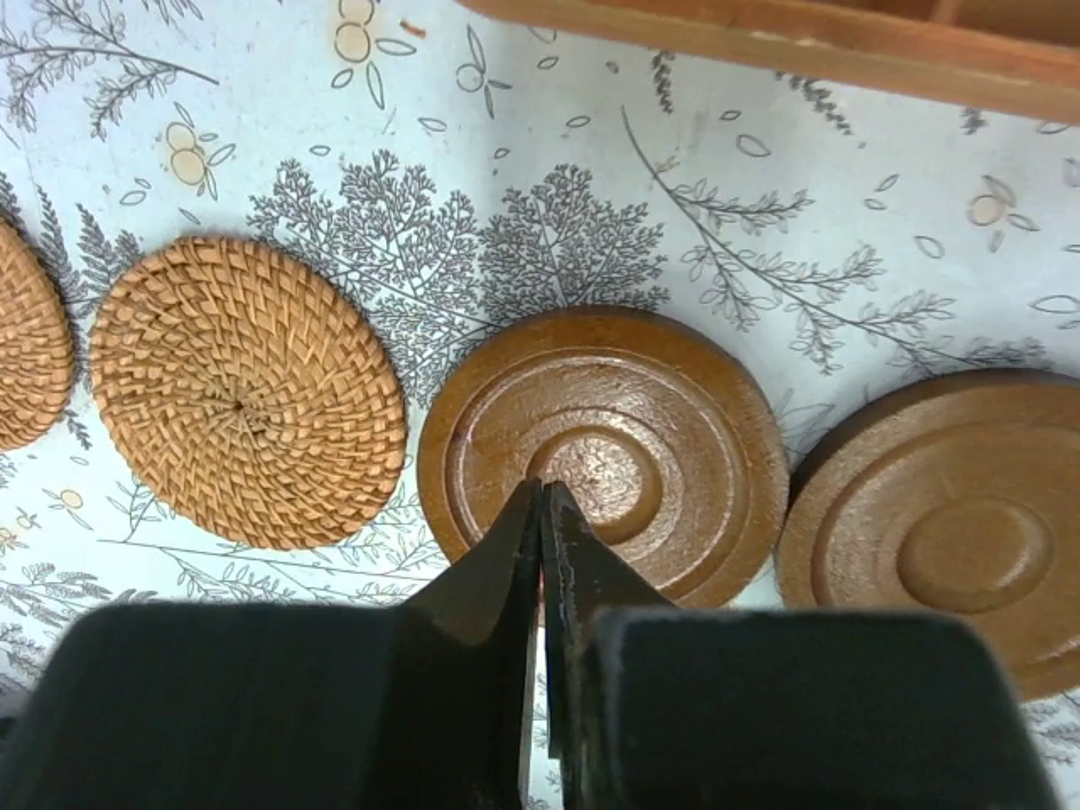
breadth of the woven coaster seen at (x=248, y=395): 10.5 cm
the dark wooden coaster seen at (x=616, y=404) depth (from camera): 18.5 cm
